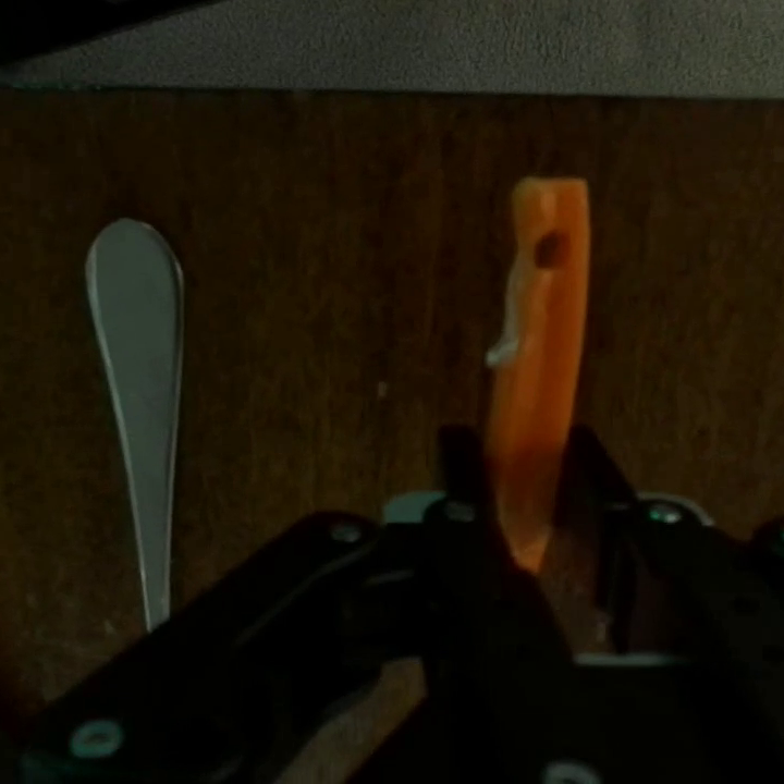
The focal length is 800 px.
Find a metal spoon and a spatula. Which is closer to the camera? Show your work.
Metal spoon: pixel (144, 348), depth ~ 19.8 cm
Spatula: pixel (550, 315), depth ~ 15.2 cm
Depths: 15.2 < 19.8
Closer to the camera: spatula
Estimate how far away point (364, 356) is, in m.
0.20
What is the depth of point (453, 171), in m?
0.18
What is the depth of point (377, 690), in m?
0.23
